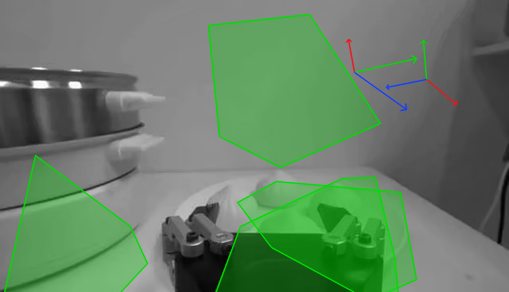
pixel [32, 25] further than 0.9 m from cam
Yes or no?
no
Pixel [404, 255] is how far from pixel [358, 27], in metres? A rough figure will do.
0.49 m
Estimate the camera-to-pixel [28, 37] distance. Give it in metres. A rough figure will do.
0.56 m
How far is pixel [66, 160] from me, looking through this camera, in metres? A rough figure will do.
0.27 m
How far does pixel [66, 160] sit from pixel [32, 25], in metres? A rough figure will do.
0.49 m
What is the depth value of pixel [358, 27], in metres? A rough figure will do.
0.59 m
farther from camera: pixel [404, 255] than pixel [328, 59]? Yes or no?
no
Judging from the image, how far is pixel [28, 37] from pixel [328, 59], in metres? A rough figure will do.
0.66 m
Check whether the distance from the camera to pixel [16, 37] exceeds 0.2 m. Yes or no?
yes
